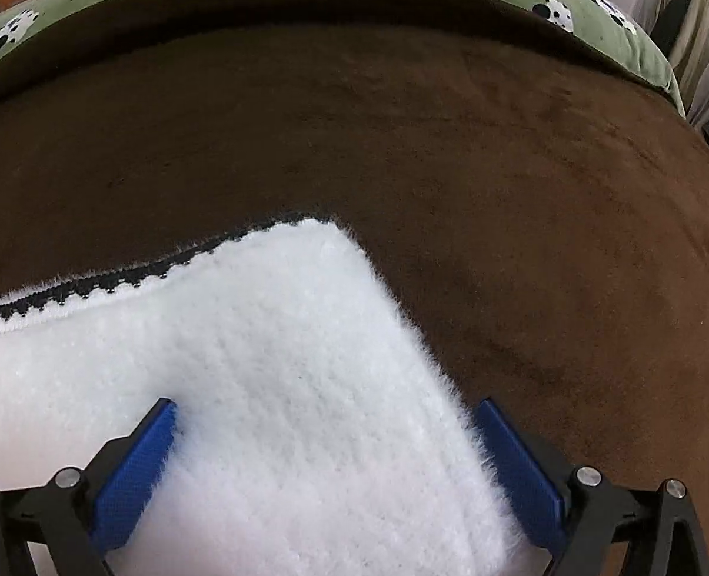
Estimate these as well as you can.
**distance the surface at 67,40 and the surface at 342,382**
50.8 cm

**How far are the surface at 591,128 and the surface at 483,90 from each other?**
12.4 cm

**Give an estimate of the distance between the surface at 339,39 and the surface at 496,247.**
30.2 cm

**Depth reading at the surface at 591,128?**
28.6 cm

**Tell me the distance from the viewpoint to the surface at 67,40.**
26.0 cm

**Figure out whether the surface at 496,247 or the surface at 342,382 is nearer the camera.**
the surface at 342,382

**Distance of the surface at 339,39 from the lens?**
32.4 cm

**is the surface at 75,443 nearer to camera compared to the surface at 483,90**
yes

